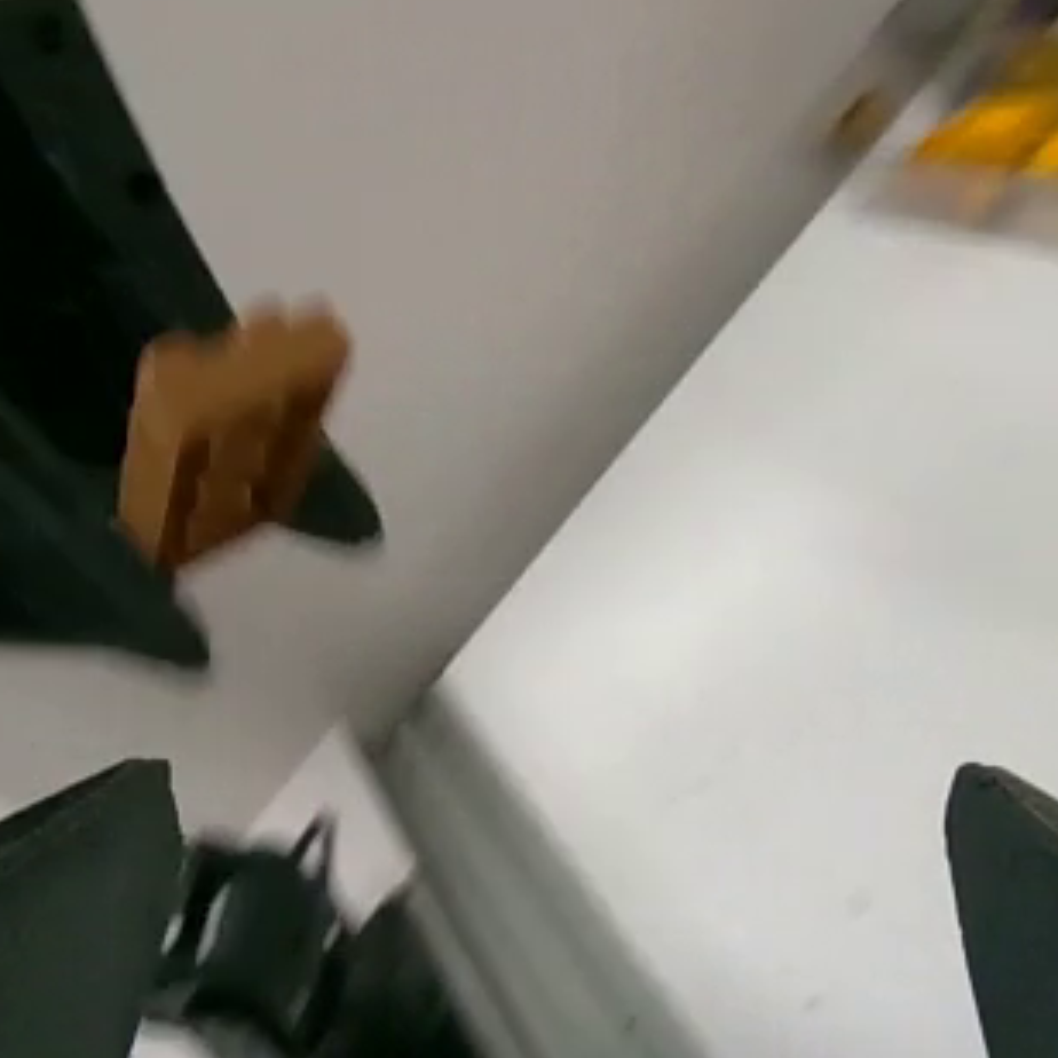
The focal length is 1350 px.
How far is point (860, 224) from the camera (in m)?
0.790
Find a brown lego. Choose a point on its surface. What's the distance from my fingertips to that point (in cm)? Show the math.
Where the fingertips would meet: at (557, 796), depth ≈ 14.9 cm
Brown lego: at (224, 410), depth ≈ 19.2 cm
Ahead = object depth - fingertip depth = 19.2 - 14.9 = 4.3 cm
Right of the fingertips ≈ -4.9 cm
Down from the fingertips ≈ -4.9 cm
Distance = √(ahead² + right² + down²) = √(4.3² + (-4.9)² + (-4.9)²) = 8.2 cm
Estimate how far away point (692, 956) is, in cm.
55.7
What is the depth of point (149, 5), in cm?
70.7
